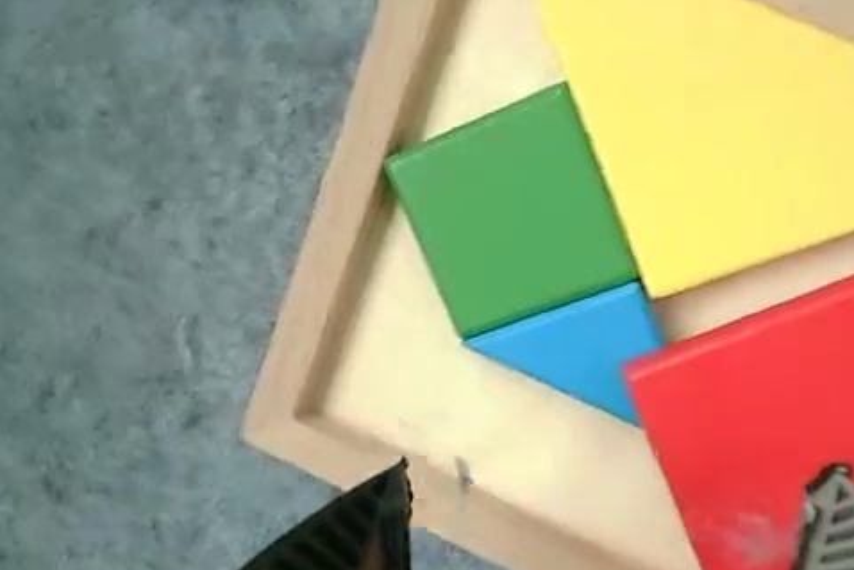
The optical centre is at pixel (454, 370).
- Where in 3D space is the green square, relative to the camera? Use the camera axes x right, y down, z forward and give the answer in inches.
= (0.3, -1.2, 5.5)
